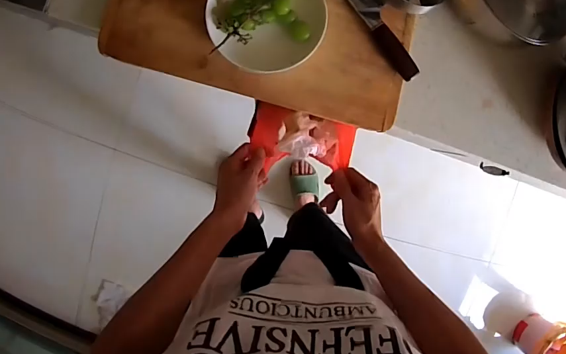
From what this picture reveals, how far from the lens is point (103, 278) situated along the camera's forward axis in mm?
1401

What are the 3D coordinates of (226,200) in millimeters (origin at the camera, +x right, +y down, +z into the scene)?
(-74, 32, 534)

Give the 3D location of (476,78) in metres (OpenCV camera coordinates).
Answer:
(0.360, -0.172, 0.674)

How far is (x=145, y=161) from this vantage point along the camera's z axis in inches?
60.94

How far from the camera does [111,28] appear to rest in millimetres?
569

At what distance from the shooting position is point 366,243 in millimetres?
533

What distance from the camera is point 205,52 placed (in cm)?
58.5

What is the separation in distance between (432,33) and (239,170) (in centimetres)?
40.9

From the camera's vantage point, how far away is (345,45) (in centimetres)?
59.7

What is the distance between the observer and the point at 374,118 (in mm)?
624

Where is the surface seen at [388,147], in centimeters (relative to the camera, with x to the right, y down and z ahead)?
(40.2, -10.8, 152.3)

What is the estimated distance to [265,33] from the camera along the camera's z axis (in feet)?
1.836

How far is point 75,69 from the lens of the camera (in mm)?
1405

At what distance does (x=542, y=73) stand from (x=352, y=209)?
0.473 meters
